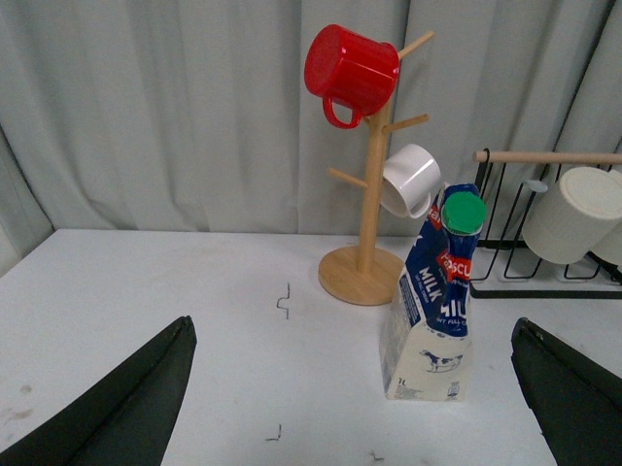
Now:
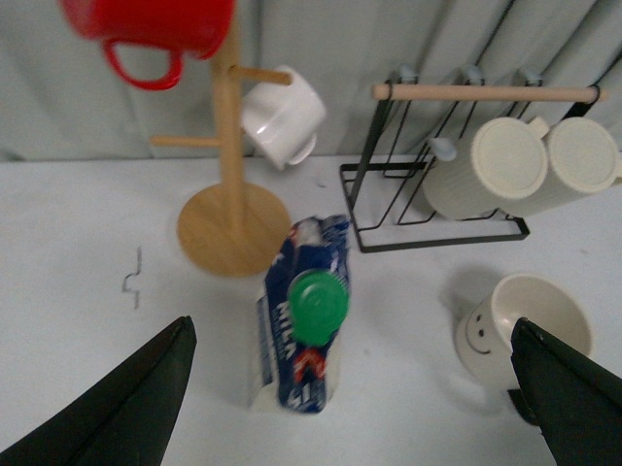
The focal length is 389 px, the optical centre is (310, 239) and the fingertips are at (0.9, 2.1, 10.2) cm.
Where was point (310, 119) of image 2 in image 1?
[430, 175]
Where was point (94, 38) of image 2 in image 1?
[321, 94]
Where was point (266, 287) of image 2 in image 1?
[407, 266]
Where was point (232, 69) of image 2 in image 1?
[385, 127]
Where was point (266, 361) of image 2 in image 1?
[413, 309]
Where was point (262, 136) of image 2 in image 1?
[397, 182]
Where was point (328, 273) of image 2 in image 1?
[470, 192]
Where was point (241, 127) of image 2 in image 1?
[383, 176]
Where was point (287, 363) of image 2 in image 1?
[432, 304]
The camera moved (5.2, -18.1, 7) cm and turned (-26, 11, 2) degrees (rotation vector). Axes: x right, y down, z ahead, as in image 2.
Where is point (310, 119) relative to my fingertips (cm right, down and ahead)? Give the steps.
In image 1: (430, 175)
Lens distortion: small
With the camera's turn undone = (430, 175) rotated by (26, -11, -2) degrees = (361, -33)
Shift in y = -33 - 119 = -152 px
Pixels from centre = -33 - 239 = -272 px
Depth = (focal length × move down - pixels from centre × move ahead) / shift = (389 × (-18.1) - (-272) × 7) / (-152) = (-7040.9 - (-1904)) / (-152) = -5136.9 / (-152) = 33.8 cm
Right of the camera = (x - centre x) × depth / focal length = (310 - 310) × 33.8 / 389 = 0.0 cm
Down from the camera = (y - centre y) × depth / focal length = (119 - 239) × 33.8 / 389 = -10.4 cm
From the fingertips = (right, down, depth) - fingertips = (0.0, -10.4, 33.8) - (0.9, 2.1, 10.2) = (-0.9, -12.5, 23.6) cm
Between the fingers? no
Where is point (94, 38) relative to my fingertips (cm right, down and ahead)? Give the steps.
In image 1: (321, 94)
Lens distortion: small
With the camera's turn undone = (321, 94) rotated by (26, -11, -2) degrees = (223, -175)
Shift in y = -175 - 38 = -213 px
Pixels from centre = -175 - 239 = -414 px
Depth = (focal length × move down - pixels from centre × move ahead) / shift = (389 × (-18.1) - (-414) × 7) / (-213) = (-7040.9 - (-2898)) / (-213) = -4142.9 / (-213) = 19.5 cm
Right of the camera ≈ -11.0 cm
Down from the camera ≈ -10.3 cm
From the fingertips = (right, down, depth) - fingertips = (-11.0, -10.3, 19.5) - (0.9, 2.1, 10.2) = (-11.9, -12.4, 9.3) cm
Between the fingers? no
